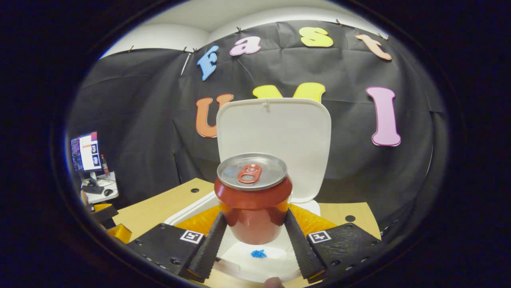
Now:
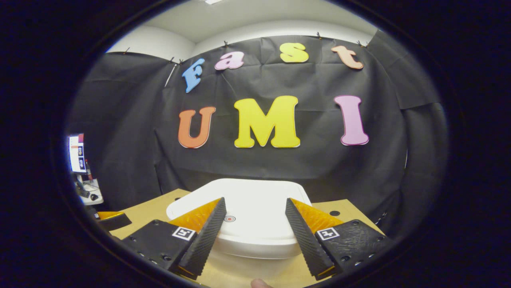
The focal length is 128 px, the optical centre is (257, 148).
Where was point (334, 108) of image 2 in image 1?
[366, 100]
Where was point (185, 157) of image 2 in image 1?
[203, 147]
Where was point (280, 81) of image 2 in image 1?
[304, 66]
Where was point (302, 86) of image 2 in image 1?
[329, 72]
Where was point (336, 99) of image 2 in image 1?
[368, 90]
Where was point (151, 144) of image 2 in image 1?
[169, 134]
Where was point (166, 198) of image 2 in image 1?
[182, 189]
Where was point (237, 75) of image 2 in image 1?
[254, 59]
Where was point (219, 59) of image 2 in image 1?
[234, 45]
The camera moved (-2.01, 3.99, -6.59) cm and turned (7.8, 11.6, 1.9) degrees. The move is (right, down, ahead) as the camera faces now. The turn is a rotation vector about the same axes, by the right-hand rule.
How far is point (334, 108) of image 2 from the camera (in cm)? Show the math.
In image 1: (366, 100)
Lens distortion: too large to triangulate
Estimated depth ≈ 53.1 cm
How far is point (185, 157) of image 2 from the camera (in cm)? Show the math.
In image 1: (203, 147)
Lens distortion: too large to triangulate
Estimated depth ≈ 75.2 cm
